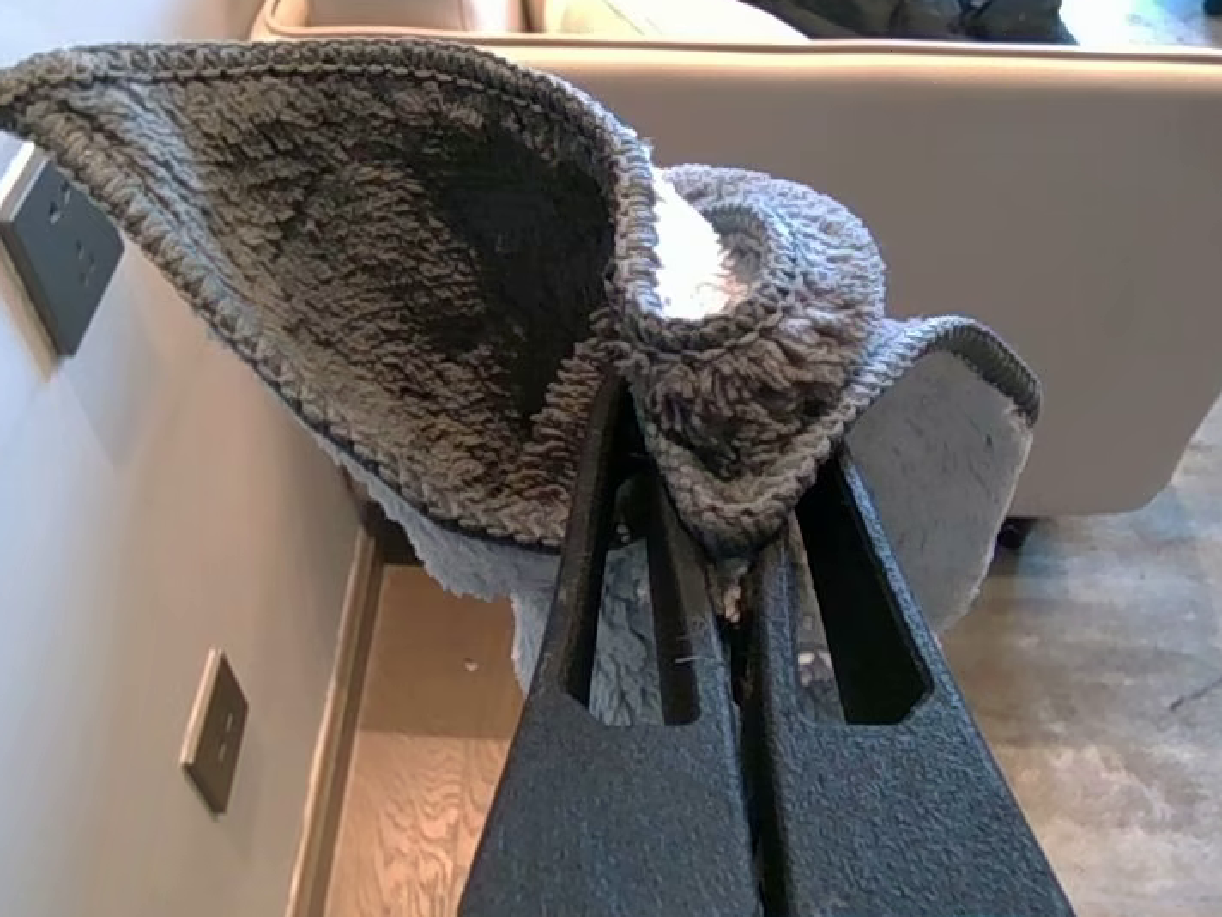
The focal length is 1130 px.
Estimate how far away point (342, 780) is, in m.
1.103
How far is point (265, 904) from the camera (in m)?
0.911
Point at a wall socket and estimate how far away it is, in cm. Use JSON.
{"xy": [54, 229], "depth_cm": 50.5}
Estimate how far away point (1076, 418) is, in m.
1.054
